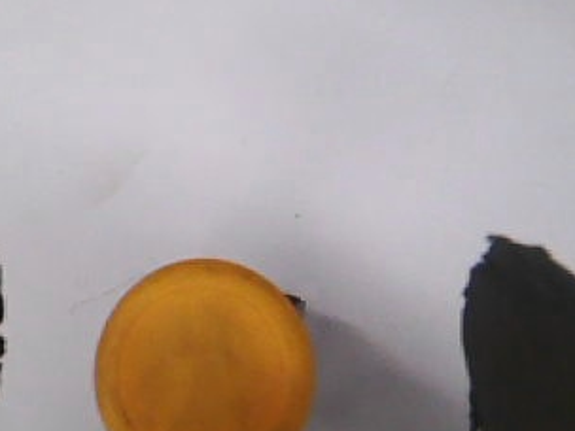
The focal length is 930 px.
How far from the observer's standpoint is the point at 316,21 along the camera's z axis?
257 millimetres

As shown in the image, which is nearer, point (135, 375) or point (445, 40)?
point (135, 375)

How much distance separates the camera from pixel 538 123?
25.0 centimetres

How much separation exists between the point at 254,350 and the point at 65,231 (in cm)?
9.8

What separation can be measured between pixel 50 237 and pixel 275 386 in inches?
4.09

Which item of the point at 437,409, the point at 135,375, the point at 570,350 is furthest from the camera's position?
the point at 437,409

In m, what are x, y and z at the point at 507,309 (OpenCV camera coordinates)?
(0.027, 0.011, 0.117)

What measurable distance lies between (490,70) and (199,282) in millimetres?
122

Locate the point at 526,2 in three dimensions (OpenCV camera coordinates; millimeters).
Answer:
(66, -59, 256)

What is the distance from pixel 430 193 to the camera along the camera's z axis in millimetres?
248

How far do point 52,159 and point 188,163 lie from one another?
37 mm

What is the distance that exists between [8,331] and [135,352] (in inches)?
3.49

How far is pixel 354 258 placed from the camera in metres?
0.245

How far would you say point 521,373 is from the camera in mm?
114

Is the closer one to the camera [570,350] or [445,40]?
[570,350]

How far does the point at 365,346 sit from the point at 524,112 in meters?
0.075

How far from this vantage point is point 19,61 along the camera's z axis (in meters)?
0.255

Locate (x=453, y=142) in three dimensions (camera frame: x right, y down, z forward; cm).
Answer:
(4.4, -2.0, 25.0)

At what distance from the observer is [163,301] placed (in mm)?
168

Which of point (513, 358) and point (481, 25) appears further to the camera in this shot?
point (481, 25)

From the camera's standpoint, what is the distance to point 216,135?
251 mm

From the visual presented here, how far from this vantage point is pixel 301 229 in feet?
0.809

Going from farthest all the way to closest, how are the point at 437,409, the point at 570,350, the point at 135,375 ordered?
the point at 437,409 → the point at 135,375 → the point at 570,350
